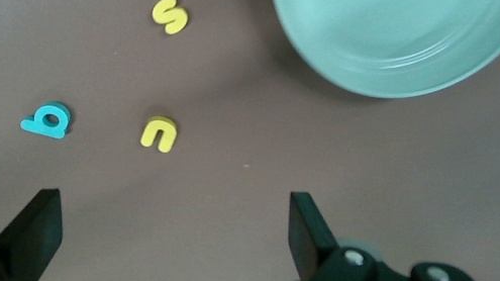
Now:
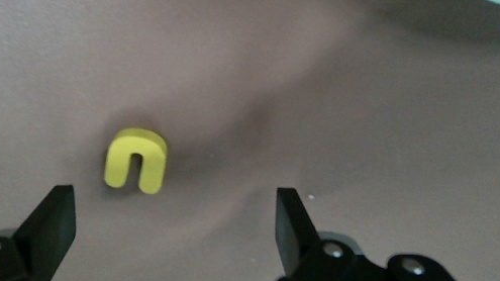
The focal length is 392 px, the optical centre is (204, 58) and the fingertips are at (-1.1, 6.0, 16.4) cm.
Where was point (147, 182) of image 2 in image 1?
[163, 146]
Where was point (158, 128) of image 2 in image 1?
[173, 118]
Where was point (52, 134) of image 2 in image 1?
[115, 113]
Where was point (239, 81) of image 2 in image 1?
[220, 99]
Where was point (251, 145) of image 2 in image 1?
[220, 132]
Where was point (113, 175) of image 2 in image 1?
[146, 139]
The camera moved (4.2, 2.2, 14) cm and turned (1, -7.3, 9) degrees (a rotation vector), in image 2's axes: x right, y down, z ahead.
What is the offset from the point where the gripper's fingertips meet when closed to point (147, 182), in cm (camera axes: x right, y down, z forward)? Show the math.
In image 1: (163, 146)
Lens distortion: small
Corrected for the turn = (163, 146) rotated by (-1, 7.3, -9) degrees = (228, 154)
Parallax in x = 228 − 147 = 81 px
Pixels from centre = 228 − 204 = 24 px
Depth = (focal length × move right − pixels from centre × move ahead) / parallax = (392 × 4.2 − 24 × 14) / 81 = (1646.4 − 336) / 81 = 1310.4 / 81 = 16.2 cm
Right of the camera = (x − centre x) × depth / focal length = (147 − 204) × 16.2 / 392 = -2.4 cm
Down from the camera = (y − centre y) × depth / focal length = (182 − 58) × 16.2 / 392 = 5.1 cm
From the fingertips = (right, down, depth) − fingertips = (-2.4, 5.1, 16.2) − (-1.1, 6.0, 16.4) = (-1.3, -0.9, -0.2) cm
If I closed now, would that point be between the fingertips? yes
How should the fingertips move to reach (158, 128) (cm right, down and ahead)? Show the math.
In image 1: (173, 118)
Lens distortion: small
Corrected for the turn = (173, 118) rotated by (-1, 7.3, -9) degrees = (233, 125)
Parallax in x = 233 − 158 = 75 px
Pixels from centre = 233 − 204 = 29 px
Depth = (focal length × move right − pixels from centre × move ahead) / parallax = (392 × 4.2 − 29 × 14) / 75 = (1646.4 − 406) / 75 = 1240.4 / 75 = 16.5 cm
Right of the camera = (x − centre x) × depth / focal length = (158 − 204) × 16.5 / 392 = -1.9 cm
Down from the camera = (y − centre y) × depth / focal length = (128 − 58) × 16.5 / 392 = 2.9 cm
From the fingertips = (right, down, depth) − fingertips = (-1.9, 2.9, 16.5) − (-1.1, 6.0, 16.4) = (-0.8, -3.1, 0.1) cm
If I closed now, would that point be between the fingertips? no
